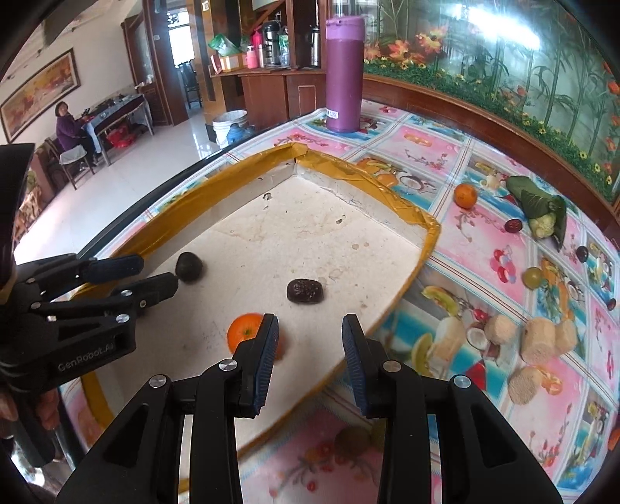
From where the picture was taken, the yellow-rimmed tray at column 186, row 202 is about 19.6 cm away.
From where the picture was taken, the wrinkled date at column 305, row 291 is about 16.8 cm away.
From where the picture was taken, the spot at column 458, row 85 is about 72.6 cm away.
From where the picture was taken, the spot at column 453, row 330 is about 15.9 cm away.
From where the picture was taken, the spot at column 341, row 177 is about 23.0 cm away.
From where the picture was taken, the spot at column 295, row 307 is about 17.7 cm away.
